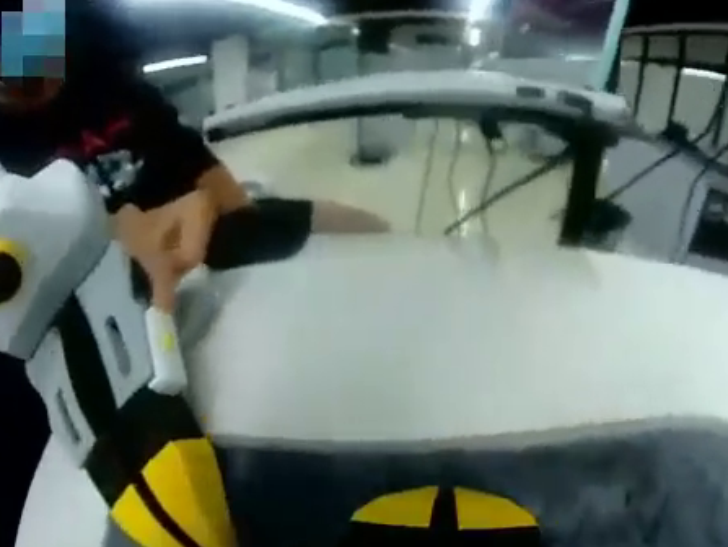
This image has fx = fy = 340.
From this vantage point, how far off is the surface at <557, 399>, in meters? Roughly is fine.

0.13 meters

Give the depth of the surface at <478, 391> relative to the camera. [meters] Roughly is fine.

0.14 meters

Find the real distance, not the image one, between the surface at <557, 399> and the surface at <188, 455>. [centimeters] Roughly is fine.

16 centimeters

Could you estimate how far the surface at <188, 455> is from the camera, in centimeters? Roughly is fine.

10 centimeters

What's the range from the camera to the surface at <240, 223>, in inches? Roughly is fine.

10 inches

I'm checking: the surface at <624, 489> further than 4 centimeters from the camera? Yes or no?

yes

